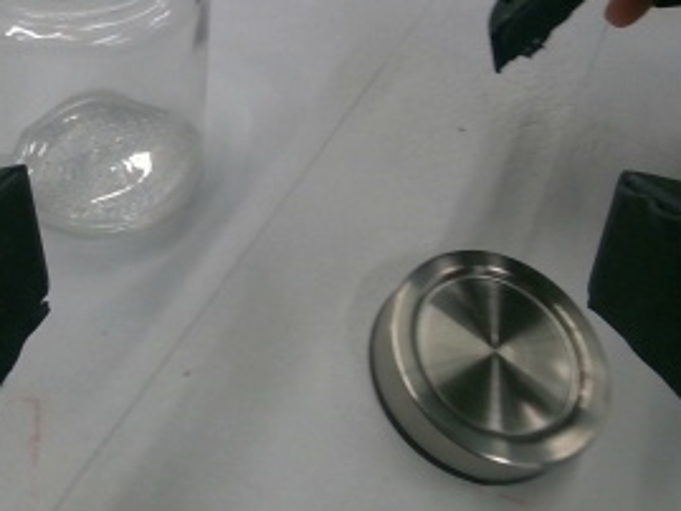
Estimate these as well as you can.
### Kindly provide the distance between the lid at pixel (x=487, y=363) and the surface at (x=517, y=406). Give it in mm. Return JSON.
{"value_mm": 15}

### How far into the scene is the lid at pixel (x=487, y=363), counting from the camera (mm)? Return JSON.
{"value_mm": 178}

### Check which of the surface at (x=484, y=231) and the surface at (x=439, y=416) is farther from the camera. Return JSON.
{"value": "surface at (x=484, y=231)"}

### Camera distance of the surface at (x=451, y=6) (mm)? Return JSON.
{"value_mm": 312}

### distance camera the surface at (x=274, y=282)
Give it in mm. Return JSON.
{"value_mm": 194}

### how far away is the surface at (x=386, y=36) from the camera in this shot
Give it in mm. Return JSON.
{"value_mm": 284}

